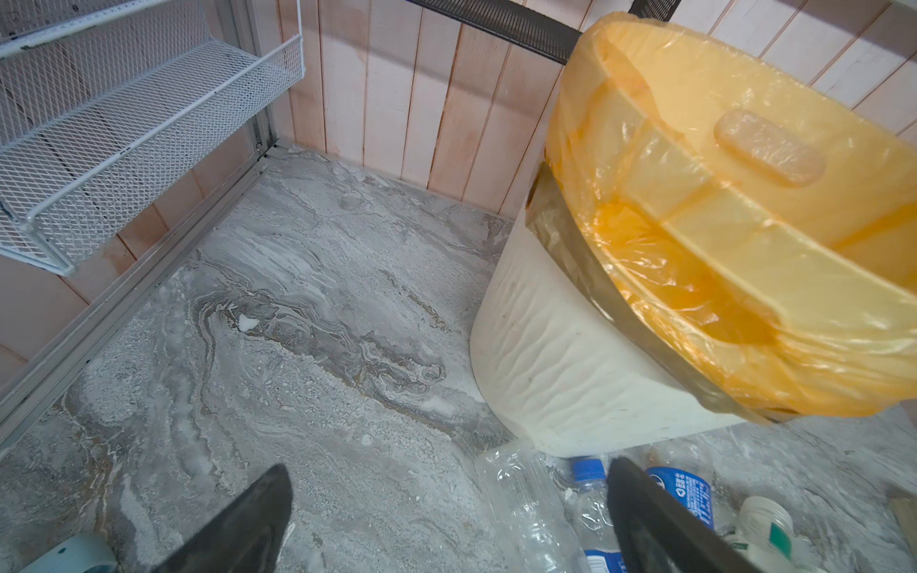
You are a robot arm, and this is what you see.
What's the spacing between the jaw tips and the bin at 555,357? Around 16.5 centimetres
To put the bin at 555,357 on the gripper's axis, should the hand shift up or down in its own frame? Down
